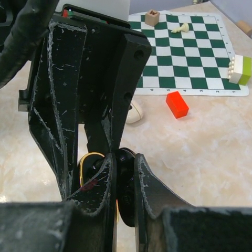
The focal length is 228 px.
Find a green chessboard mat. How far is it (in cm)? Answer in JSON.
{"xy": [184, 58], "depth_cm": 57.2}
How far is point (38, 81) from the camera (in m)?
0.159
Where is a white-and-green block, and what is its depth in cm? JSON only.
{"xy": [241, 69], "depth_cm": 50.7}
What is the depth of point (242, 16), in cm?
67.1
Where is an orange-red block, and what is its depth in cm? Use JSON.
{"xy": [177, 104], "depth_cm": 45.9}
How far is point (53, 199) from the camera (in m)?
0.373
